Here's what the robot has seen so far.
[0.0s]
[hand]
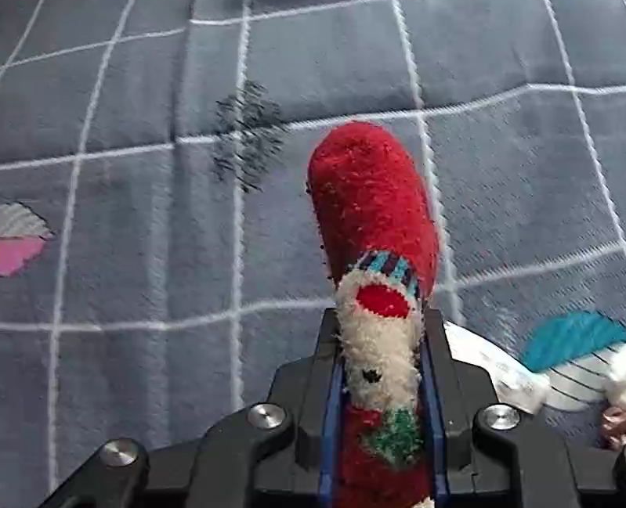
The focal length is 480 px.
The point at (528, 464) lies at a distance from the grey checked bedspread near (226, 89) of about 27.0 cm.
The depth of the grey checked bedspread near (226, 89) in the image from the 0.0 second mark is 28.3 cm.
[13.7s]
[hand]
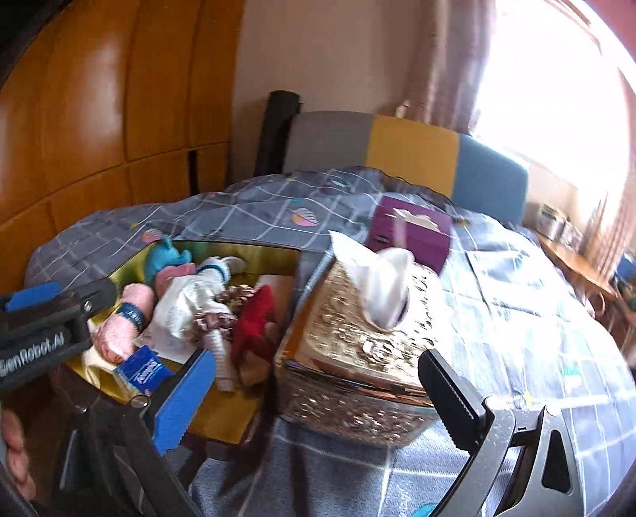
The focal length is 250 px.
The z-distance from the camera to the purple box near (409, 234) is 26.1 cm.
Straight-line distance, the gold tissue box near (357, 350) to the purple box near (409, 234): 17.2 cm.
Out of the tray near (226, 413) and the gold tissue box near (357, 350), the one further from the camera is the tray.
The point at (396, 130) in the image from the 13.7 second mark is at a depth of 85.0 cm.
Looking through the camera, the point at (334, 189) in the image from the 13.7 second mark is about 73.4 cm away.
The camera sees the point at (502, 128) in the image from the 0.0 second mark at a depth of 25.8 cm.
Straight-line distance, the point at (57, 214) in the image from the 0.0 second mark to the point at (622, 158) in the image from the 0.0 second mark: 34.3 cm.
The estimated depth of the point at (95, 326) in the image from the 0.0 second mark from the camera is 23.1 cm.
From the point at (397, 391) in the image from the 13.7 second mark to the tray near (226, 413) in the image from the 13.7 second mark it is 15.9 cm.
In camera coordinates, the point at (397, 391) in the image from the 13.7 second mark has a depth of 12.5 cm.
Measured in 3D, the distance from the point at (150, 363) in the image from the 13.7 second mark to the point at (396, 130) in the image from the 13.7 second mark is 108.6 cm.
